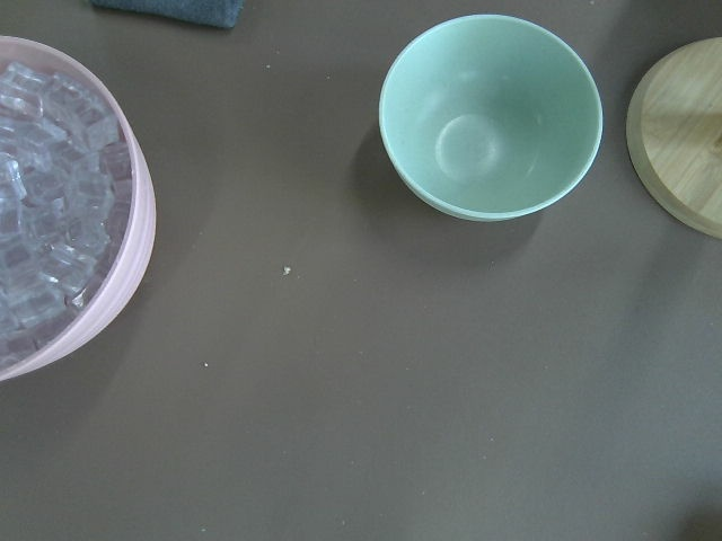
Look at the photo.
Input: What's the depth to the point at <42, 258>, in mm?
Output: It's about 312 mm away.
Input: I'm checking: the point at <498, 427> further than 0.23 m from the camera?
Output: yep
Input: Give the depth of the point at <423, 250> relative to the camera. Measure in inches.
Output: 14.2 in or so.
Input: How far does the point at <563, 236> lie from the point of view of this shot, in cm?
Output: The depth is 35.9 cm.
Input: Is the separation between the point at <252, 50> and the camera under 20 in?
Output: yep
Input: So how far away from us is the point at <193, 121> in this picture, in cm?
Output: Roughly 38.5 cm.
